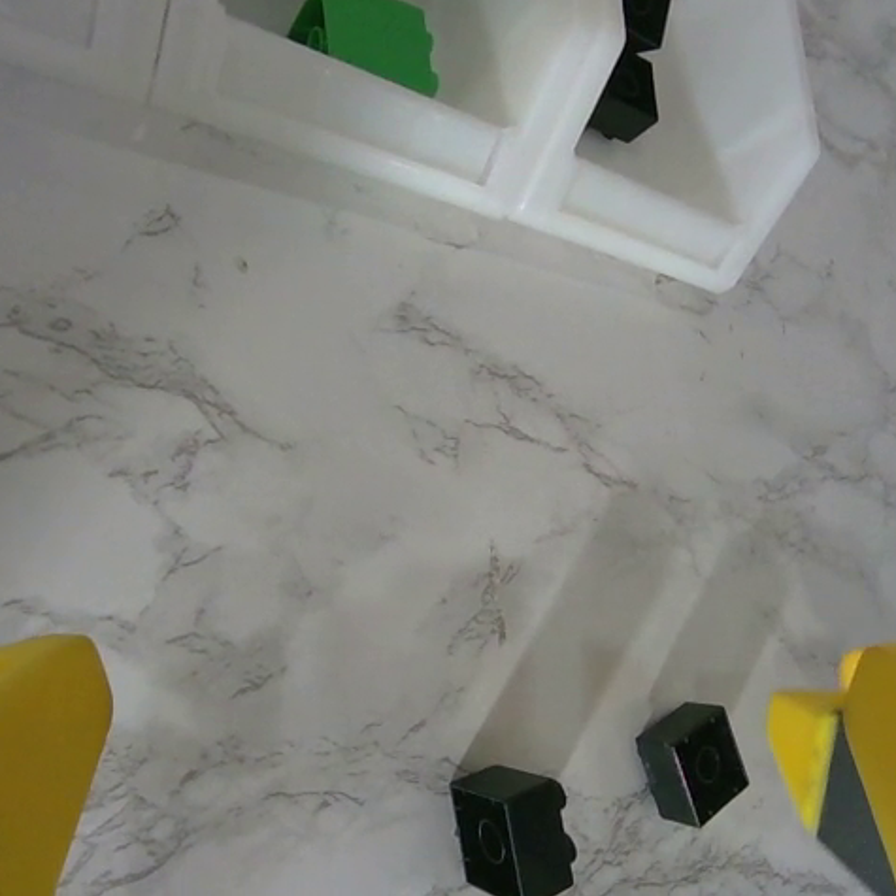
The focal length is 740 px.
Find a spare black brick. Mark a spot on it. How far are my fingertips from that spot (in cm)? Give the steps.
Where the fingertips would meet: at (476, 677), depth ≈ 9.5 cm
Spare black brick: at (514, 832), depth ≈ 21.1 cm
Forward = object depth − fingertip depth = 21.1 − 9.5 = 11.6 cm
Right of the fingertips ≈ 1.2 cm
Down from the fingertips ≈ 8.1 cm
Straight-line distance = √(forward² + right² + down²) = √(11.6² + 1.2² + 8.1²) = 14.2 cm
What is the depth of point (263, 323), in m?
0.235
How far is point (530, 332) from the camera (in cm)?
29.6
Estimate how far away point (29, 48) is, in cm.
18.2
